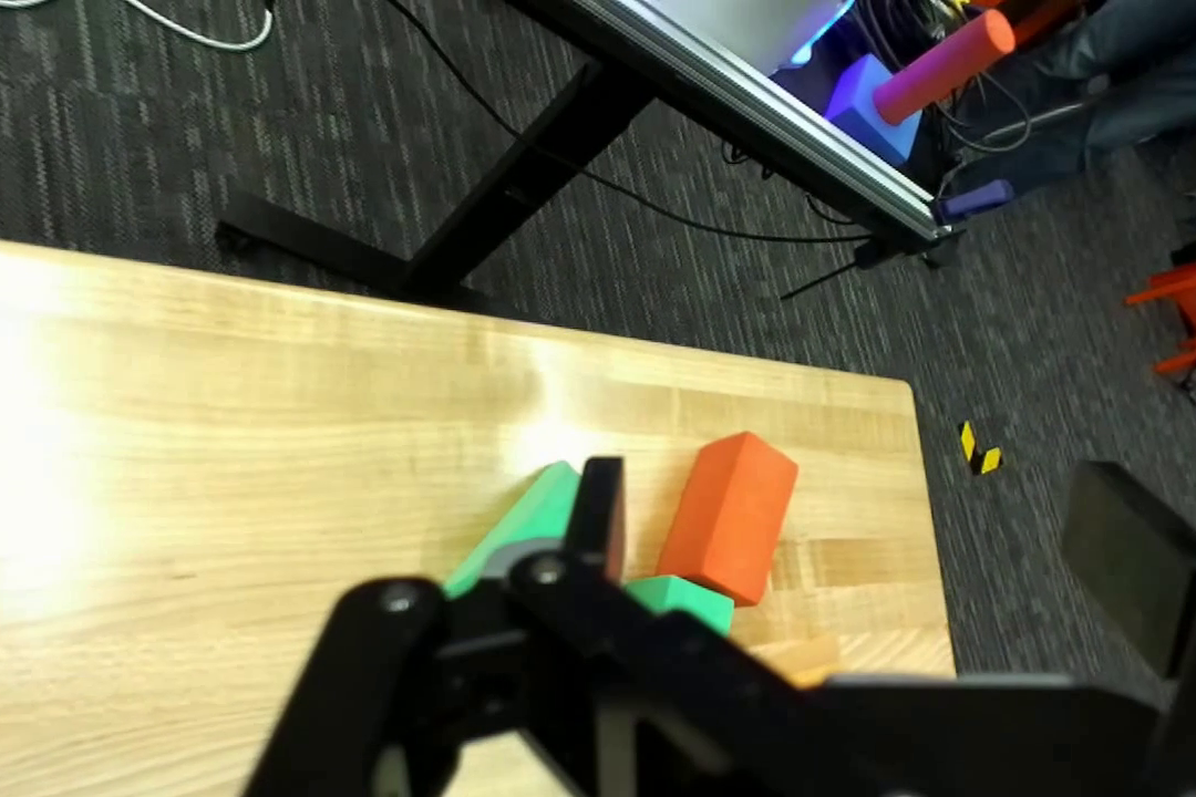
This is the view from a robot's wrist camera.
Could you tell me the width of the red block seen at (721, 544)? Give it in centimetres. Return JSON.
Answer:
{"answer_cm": 4.9}
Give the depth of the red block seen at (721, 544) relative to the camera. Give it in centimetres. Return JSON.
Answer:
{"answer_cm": 36.4}
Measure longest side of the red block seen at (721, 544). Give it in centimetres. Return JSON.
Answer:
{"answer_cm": 7.7}
